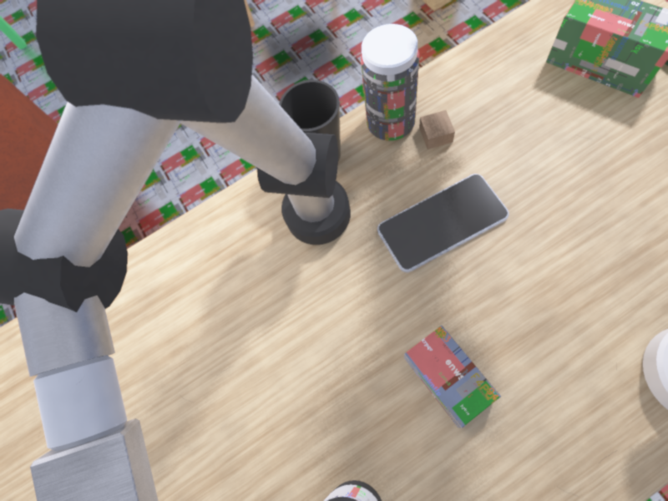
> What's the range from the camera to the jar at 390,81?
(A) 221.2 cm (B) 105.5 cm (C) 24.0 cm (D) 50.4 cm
D
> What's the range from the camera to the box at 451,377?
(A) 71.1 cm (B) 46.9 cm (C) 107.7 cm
B
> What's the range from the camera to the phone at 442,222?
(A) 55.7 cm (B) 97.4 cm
A
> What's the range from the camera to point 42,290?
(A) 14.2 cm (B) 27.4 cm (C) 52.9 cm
B
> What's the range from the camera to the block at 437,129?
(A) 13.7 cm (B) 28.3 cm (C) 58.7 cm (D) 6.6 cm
C
